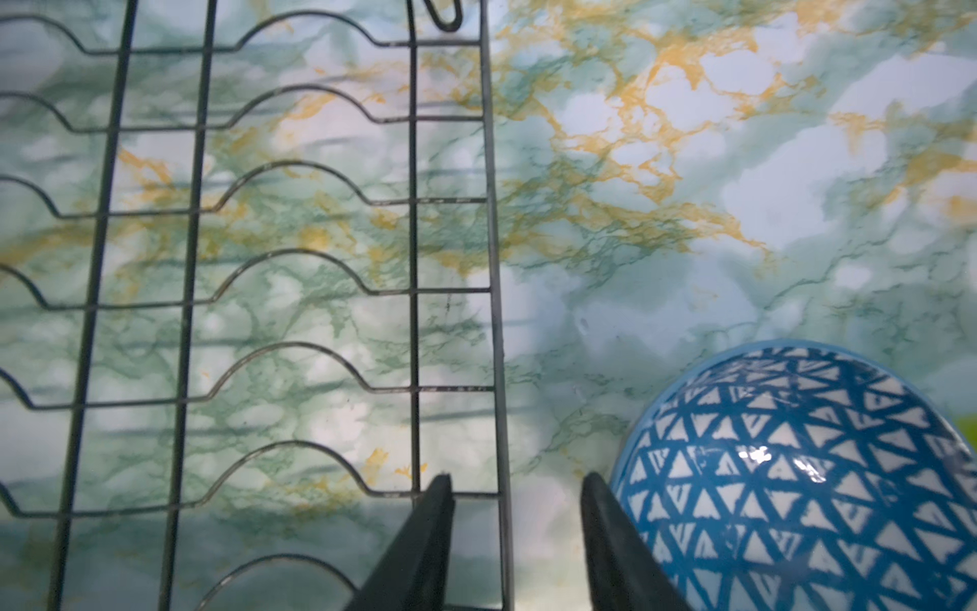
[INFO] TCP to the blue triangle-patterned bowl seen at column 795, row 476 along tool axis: 39 mm.
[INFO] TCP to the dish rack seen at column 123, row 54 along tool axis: 132 mm.
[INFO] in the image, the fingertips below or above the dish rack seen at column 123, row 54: Below.
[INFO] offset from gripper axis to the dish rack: 187 mm left / 113 mm up.
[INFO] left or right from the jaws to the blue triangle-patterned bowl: Right.
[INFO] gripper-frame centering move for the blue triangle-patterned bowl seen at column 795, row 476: 124 mm right / 43 mm down.
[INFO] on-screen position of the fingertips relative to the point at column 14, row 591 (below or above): Above.
